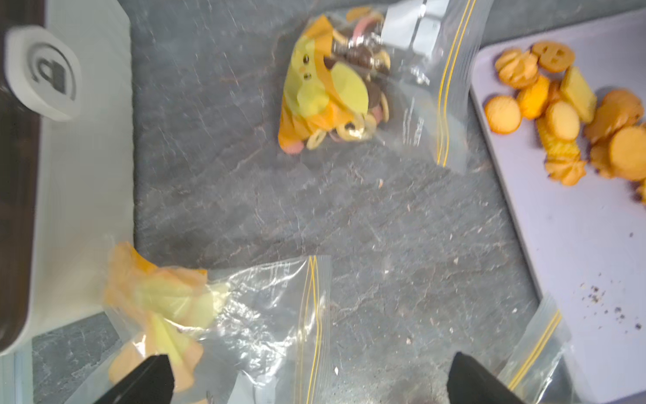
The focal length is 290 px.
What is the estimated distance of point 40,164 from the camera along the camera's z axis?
173 mm

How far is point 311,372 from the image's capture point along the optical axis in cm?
29.3

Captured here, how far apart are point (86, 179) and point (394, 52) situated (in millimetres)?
280

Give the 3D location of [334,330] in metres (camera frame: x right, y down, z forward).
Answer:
(0.011, 0.124, 0.301)

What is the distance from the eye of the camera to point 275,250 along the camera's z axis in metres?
0.310

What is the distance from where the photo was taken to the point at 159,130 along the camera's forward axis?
1.060ft

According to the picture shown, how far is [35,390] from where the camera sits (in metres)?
0.275

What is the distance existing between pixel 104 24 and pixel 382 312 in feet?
1.226

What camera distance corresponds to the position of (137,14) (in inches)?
13.55

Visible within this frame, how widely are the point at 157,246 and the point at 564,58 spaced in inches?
19.28

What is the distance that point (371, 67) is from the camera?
285 mm

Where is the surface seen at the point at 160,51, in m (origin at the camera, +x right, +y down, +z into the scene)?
(-0.192, -0.166, 0.339)

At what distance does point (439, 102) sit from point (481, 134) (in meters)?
0.096

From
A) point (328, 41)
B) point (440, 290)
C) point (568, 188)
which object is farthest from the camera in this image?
point (568, 188)

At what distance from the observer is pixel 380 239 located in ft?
1.049

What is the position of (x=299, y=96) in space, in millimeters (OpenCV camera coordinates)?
(-24, -96, 287)

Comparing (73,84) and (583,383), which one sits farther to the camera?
(583,383)

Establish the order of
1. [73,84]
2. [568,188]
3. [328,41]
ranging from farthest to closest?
[568,188]
[328,41]
[73,84]

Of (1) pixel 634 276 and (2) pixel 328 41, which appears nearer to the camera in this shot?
(2) pixel 328 41

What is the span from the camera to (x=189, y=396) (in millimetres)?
282

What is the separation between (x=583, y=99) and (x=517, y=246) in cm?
16.7

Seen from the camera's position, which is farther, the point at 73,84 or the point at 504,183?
the point at 504,183

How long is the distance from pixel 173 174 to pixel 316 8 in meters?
0.251
